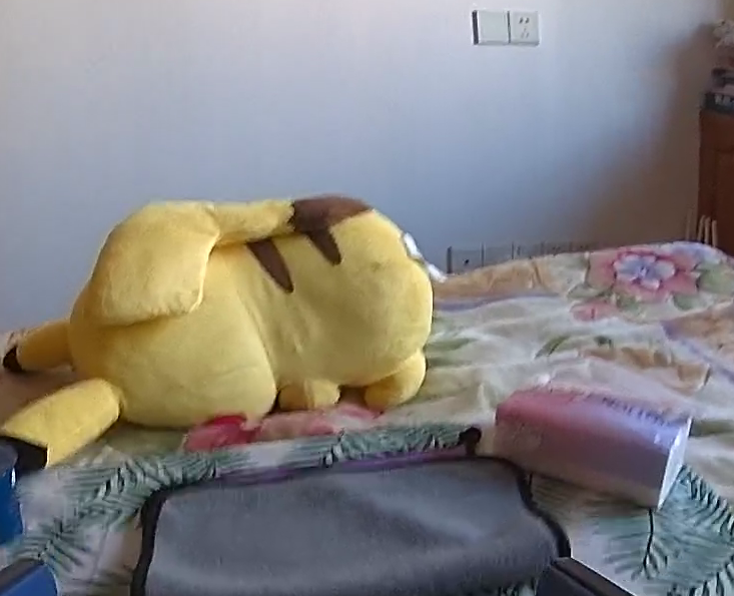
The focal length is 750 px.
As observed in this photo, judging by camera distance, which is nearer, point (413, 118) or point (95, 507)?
point (95, 507)

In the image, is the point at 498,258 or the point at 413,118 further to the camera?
the point at 498,258

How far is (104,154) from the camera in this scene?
161.1 centimetres

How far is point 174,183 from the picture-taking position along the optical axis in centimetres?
166.9

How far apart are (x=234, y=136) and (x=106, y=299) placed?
1.076m

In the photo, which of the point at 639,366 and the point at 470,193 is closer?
the point at 639,366

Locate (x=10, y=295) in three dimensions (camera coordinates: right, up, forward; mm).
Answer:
(-854, 21, 1657)

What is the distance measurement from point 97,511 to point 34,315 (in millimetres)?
1281

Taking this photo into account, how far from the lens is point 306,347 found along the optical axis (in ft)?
2.452

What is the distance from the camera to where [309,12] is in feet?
5.307

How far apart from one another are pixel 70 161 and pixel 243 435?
3.761 feet

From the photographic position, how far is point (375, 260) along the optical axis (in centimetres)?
75.8

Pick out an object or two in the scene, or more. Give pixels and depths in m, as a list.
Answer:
- grey towel (345,546): 0.490 m
- yellow plush (265,316): 0.739 m
- pink tissue pack (591,446): 0.559 m

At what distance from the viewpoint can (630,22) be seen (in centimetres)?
176.3

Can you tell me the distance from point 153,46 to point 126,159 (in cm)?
26.9

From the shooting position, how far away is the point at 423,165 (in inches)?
69.95

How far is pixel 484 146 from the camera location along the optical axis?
5.872 ft

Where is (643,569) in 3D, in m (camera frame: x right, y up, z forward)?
(0.196, -0.182, 0.469)
